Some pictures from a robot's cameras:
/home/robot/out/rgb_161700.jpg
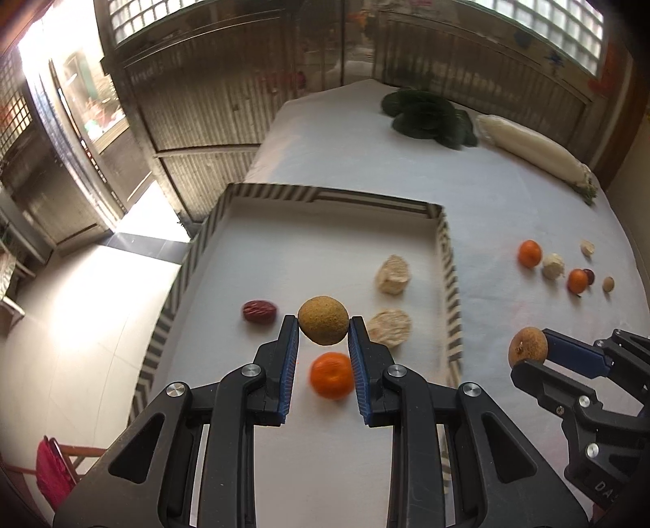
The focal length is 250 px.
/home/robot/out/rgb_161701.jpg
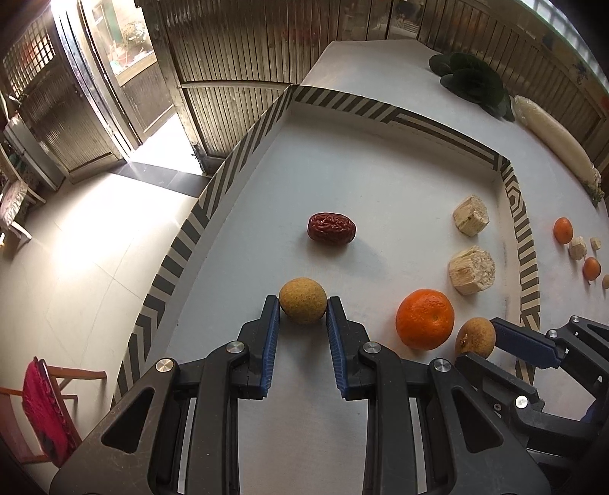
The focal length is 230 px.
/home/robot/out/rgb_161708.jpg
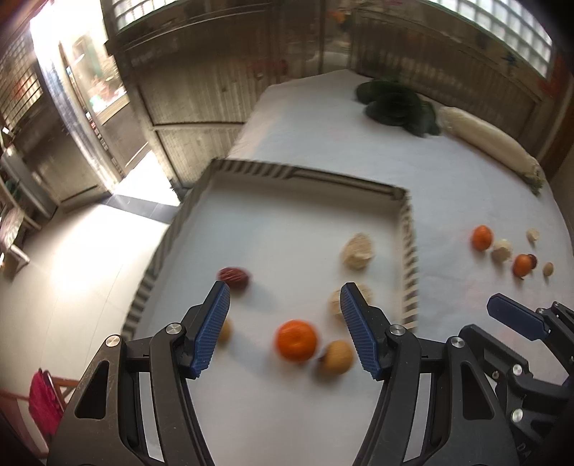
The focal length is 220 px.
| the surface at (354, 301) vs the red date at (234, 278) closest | The surface at (354, 301). |
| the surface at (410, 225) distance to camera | 185 millimetres. |
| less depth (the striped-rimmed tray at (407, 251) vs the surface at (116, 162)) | The striped-rimmed tray at (407, 251). |
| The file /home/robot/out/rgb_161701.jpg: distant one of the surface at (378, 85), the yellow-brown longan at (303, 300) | The surface at (378, 85). |
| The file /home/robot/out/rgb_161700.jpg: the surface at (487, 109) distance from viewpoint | 448 millimetres. |
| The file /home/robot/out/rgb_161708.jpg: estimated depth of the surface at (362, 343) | 80 millimetres. |
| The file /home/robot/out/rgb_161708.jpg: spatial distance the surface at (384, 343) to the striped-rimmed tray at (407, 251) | 140 millimetres. |
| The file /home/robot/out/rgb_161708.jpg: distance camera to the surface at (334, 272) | 200 millimetres. |
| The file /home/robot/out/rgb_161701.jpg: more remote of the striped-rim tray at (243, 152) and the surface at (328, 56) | The surface at (328, 56). |
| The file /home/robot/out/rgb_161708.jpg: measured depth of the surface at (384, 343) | 69 millimetres. |
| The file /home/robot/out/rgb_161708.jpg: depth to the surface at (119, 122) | 1239 millimetres. |
